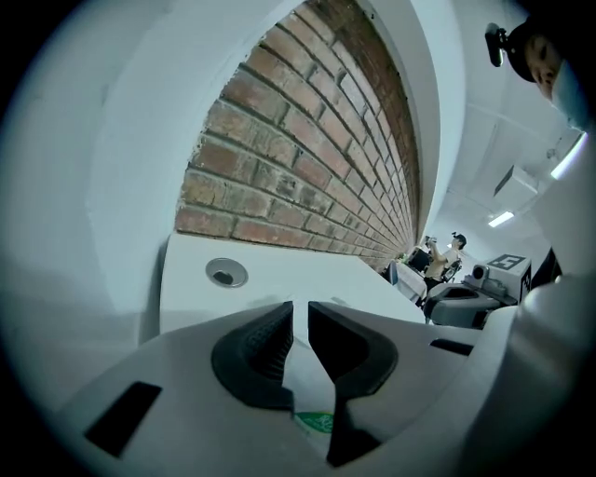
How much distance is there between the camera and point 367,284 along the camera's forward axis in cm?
46.8

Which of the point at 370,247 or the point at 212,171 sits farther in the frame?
the point at 370,247

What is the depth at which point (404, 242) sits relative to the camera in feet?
6.010

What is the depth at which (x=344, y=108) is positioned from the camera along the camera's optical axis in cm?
25.8

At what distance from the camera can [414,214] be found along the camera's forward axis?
4.394 ft

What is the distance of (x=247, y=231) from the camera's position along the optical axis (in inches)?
11.80

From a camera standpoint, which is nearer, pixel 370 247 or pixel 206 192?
pixel 206 192

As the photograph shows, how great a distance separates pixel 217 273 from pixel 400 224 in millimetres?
1407

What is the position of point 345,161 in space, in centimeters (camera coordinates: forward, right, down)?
(35.1, 13.0, -20.4)

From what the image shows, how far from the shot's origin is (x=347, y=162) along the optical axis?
359 mm

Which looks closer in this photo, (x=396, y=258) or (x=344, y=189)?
(x=344, y=189)

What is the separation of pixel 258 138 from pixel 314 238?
1.053 feet

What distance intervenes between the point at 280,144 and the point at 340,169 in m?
0.190

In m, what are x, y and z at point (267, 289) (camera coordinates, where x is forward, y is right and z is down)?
(0.222, -0.049, 0.089)

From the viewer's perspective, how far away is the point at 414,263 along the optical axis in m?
2.733

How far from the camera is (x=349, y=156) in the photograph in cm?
34.9

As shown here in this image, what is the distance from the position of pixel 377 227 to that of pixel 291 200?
644 millimetres
